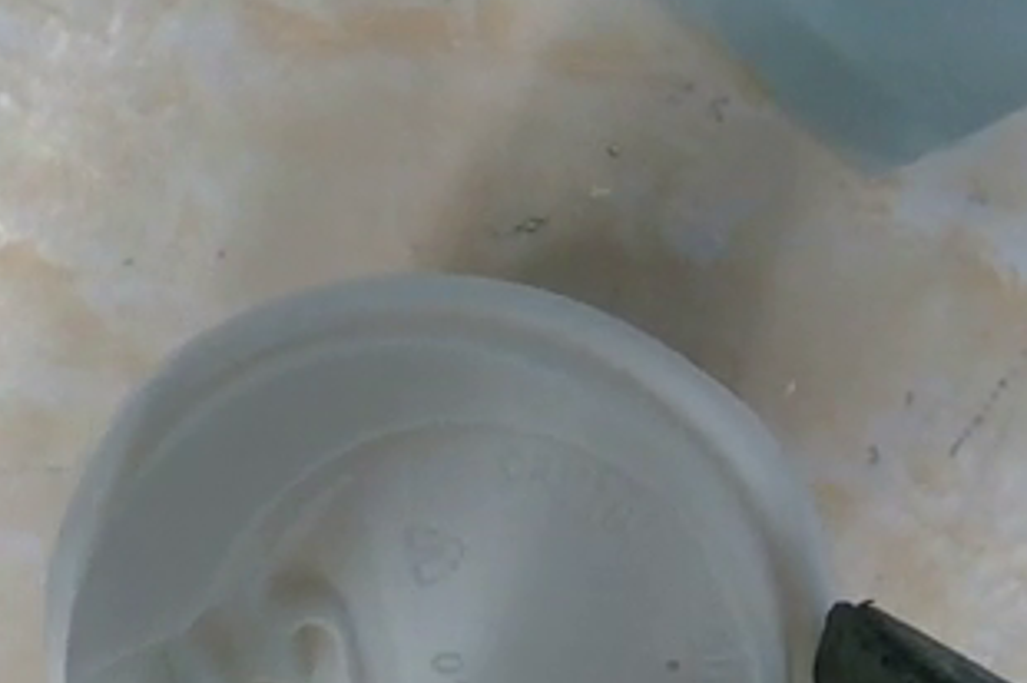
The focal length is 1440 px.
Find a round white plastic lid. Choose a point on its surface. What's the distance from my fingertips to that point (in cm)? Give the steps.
Where the fingertips would meet: at (400, 639), depth ≈ 14.9 cm
Round white plastic lid: at (442, 565), depth ≈ 15.1 cm
Ahead = object depth − fingertip depth = 15.1 − 14.9 = 0.2 cm
Right of the fingertips ≈ 0.4 cm
Down from the fingertips ≈ -0.7 cm
Total distance = √(ahead² + right² + down²) = √(0.2² + 0.4² + (-0.7)²) = 0.8 cm
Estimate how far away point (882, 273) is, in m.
0.249
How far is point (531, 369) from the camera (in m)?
0.146
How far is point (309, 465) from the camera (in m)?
0.152
